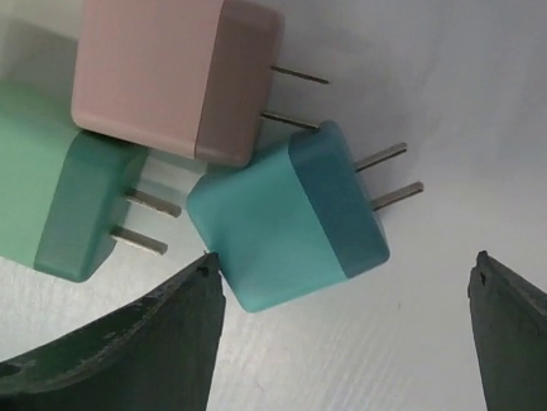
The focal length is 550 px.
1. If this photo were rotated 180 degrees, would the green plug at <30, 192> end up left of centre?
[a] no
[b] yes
a
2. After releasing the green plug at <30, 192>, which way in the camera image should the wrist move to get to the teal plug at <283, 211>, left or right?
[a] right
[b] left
a
